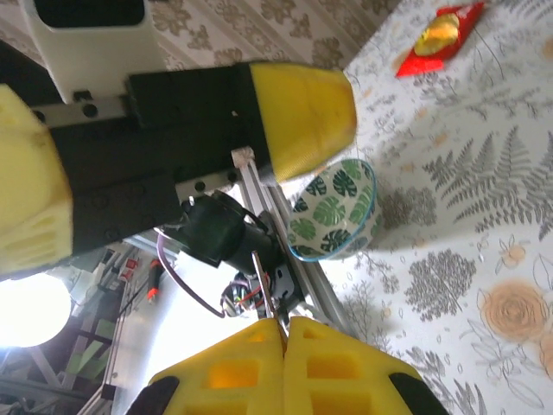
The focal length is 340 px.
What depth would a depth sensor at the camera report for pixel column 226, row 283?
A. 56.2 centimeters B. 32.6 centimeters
A
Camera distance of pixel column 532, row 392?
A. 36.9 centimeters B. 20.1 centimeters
B
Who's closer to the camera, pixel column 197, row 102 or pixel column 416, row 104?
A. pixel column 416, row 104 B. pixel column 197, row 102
B
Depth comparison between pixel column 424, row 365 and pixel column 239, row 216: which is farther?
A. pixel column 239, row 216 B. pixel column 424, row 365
A
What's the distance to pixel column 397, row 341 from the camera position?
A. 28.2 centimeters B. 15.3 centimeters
A
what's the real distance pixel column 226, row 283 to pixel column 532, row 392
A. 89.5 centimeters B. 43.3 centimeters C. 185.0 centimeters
B
